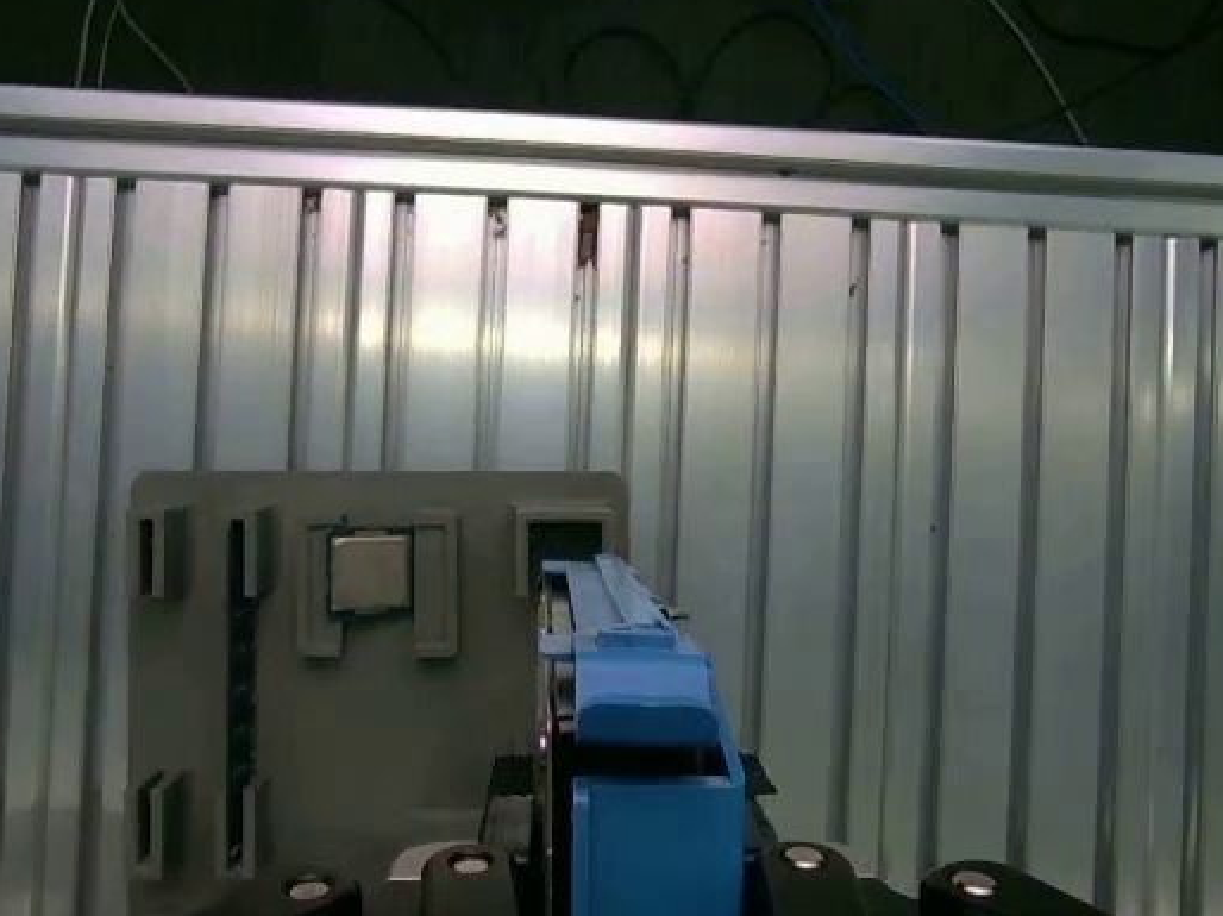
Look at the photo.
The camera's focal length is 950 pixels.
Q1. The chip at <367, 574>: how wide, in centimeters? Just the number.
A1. 3.3

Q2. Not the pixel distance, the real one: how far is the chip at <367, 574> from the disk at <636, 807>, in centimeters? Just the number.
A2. 28.7

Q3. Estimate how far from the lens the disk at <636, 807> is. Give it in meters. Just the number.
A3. 0.113

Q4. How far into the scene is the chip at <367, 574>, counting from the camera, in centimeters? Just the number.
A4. 38.6

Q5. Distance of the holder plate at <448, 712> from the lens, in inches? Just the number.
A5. 15.5

